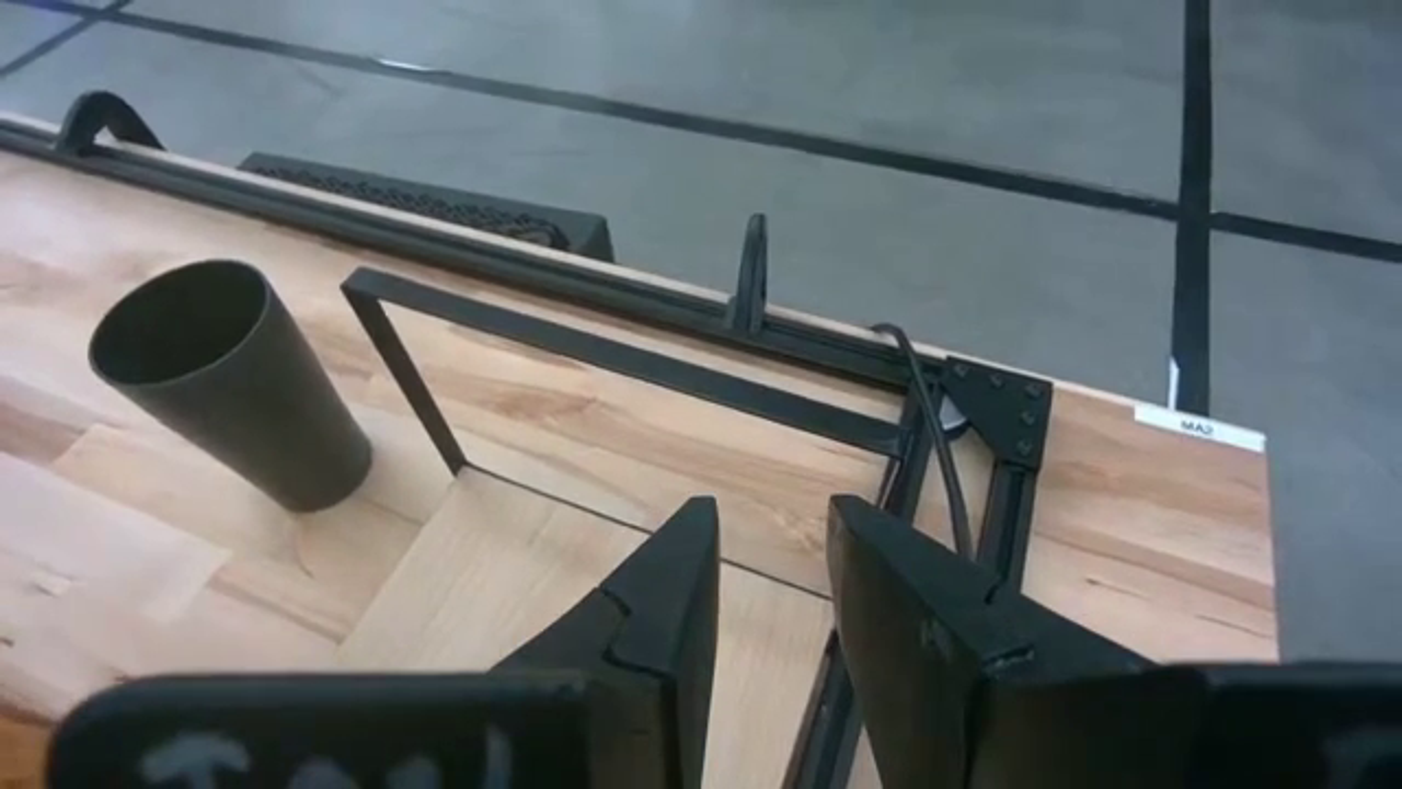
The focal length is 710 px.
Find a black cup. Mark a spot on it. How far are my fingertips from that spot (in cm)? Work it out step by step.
Where the fingertips would meet: at (771, 518), depth ≈ 10.9 cm
Black cup: at (226, 384), depth ≈ 30.6 cm
Forward = object depth - fingertip depth = 30.6 - 10.9 = 19.7 cm
Right of the fingertips ≈ -21.8 cm
Down from the fingertips ≈ -2.4 cm
Distance = sqrt(forward^2 + right^2 + down^2) = sqrt(19.7^2 + (-21.8)^2 + (-2.4)^2) = 29.5 cm
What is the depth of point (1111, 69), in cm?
212.5
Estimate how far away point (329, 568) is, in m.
0.38
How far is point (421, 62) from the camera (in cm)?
236.3
